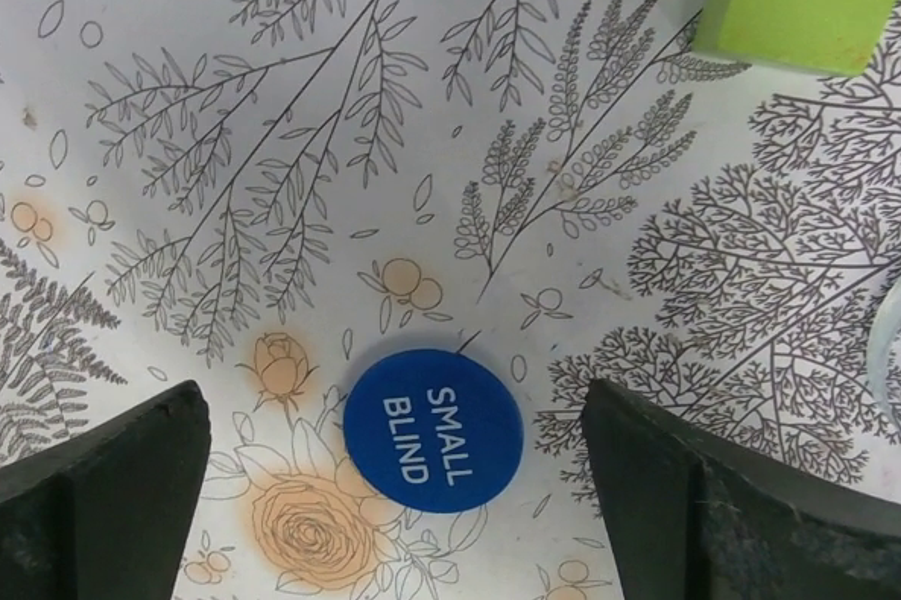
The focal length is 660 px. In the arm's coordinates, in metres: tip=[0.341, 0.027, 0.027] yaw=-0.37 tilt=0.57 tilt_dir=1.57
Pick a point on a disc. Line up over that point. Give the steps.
Disc: pixel (432, 427)
Spot straight below the gripper: (416, 359)
Error right in the image ~ 0.005 m
Error up in the image ~ -0.018 m
Image right, in the arm's axes = (cos(yaw), sin(yaw)) = (cos(-0.37), sin(-0.37)) = (0.932, -0.362)
Image up, in the arm's axes = (-sin(yaw), cos(yaw)) = (0.362, 0.932)
Move = error right * image right + error up * image up = 0.005 * (0.932, -0.362) + (-0.018) * (0.362, 0.932) = (-0.002, -0.019) m
New position = tip + move = (0.341, 0.027) + (-0.002, -0.019) = (0.339, 0.008) m
Length of the move = sqrt((-0.002)**2 + (-0.019)**2) = 0.019 m
Lined up before the move (within 0.02 m)? 0.019 < 0.02, so yes
